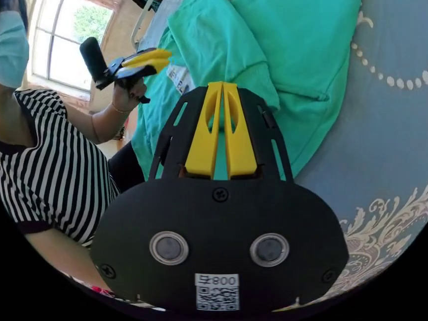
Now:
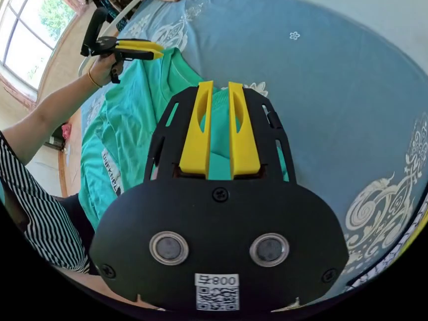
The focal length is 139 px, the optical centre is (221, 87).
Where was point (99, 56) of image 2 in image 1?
moved
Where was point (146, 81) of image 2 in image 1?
out of view
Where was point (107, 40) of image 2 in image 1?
moved
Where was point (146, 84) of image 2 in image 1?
out of view
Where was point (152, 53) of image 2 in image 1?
moved
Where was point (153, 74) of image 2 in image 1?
out of view
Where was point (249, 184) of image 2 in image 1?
on the gripper
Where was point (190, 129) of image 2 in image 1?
moved
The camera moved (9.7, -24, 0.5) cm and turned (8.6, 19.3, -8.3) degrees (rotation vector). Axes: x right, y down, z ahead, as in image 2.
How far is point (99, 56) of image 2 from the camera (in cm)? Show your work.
Same point in image 1: it moved, so can't triangulate
Depth by eye ≈ 23.5 cm
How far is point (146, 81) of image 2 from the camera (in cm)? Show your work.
Same point in image 1: out of view, so can't triangulate
Depth by eye ≈ 36.0 cm
